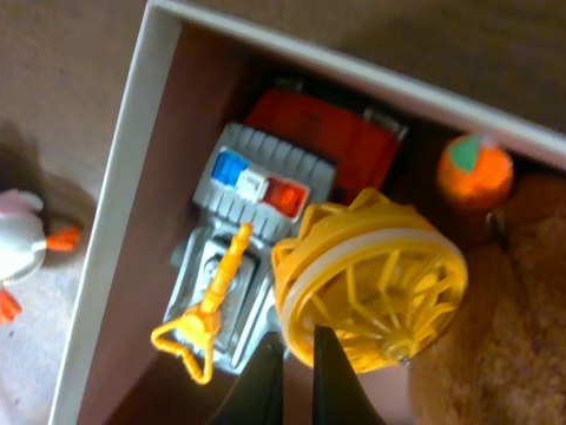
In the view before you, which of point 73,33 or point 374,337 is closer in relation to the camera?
point 374,337

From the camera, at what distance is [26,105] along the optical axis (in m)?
0.245

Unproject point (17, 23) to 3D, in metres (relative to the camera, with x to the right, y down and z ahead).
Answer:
(-0.166, -0.118, 0.238)

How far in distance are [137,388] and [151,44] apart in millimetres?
162

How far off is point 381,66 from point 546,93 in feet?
0.207

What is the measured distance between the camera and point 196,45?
0.364ft

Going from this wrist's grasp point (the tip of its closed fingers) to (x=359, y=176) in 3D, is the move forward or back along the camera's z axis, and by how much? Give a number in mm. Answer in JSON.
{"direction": "forward", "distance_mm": 26}

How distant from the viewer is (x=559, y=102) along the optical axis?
0.140 meters

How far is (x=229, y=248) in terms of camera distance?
11.1 centimetres

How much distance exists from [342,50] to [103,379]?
0.172m

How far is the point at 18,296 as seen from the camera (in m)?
0.278

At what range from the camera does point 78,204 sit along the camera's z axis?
9.46 inches

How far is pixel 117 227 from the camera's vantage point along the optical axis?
0.121 m

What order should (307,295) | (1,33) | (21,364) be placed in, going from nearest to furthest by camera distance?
(307,295) → (1,33) → (21,364)

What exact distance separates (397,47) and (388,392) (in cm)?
15.6

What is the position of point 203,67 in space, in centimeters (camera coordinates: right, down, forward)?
(-2.5, -4.5, 11.8)

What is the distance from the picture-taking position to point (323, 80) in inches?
4.92

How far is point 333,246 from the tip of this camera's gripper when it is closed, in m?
0.029

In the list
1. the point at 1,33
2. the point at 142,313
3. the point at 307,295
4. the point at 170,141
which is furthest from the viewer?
the point at 1,33

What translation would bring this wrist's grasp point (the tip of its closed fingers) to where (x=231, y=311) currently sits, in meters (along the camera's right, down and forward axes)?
(-0.017, -0.004, 0.023)

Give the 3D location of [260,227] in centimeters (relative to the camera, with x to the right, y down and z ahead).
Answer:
(-0.7, 0.4, 11.1)

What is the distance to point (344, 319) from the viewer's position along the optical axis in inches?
4.06

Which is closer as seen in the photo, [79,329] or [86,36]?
[79,329]

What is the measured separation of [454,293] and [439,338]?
0.019 metres

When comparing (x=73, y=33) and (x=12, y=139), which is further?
(x=12, y=139)

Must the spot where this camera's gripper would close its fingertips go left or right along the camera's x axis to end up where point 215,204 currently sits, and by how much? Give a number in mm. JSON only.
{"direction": "left", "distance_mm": 21}

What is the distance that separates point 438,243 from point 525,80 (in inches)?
3.51
